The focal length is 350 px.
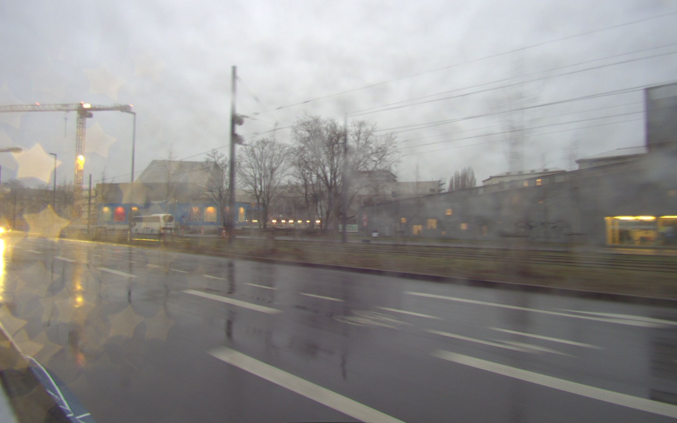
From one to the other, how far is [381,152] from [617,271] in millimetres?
53919

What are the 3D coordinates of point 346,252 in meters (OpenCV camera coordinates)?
(0.71, 2.29, 19.76)

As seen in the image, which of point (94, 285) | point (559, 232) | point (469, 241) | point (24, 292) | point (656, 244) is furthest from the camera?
point (469, 241)

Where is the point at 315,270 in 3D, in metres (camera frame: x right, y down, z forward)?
(-0.58, 1.89, 11.31)

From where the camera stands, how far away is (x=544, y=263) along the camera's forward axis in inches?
515

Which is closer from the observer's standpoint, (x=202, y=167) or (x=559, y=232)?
(x=559, y=232)

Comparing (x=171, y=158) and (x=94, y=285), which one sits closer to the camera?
(x=94, y=285)

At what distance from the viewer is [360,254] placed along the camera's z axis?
58.8ft

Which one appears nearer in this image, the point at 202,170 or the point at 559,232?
the point at 559,232

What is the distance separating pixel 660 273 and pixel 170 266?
2246 centimetres

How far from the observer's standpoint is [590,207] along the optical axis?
108ft

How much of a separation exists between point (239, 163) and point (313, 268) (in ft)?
165

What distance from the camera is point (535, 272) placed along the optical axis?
30.6 ft

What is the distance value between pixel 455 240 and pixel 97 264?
3671 centimetres

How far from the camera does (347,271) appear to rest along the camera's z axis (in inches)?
411

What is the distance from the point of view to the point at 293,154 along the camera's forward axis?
1982 inches

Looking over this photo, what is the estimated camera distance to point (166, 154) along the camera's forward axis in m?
21.9

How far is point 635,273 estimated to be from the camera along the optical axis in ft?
33.2

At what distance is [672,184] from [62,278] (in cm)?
4066

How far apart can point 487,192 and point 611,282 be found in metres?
32.8

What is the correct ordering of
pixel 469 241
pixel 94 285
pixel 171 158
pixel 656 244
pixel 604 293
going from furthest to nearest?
pixel 469 241
pixel 656 244
pixel 171 158
pixel 94 285
pixel 604 293

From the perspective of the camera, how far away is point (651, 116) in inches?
1187

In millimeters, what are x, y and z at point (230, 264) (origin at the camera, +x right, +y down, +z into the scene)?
(-4027, 2059, 13779)
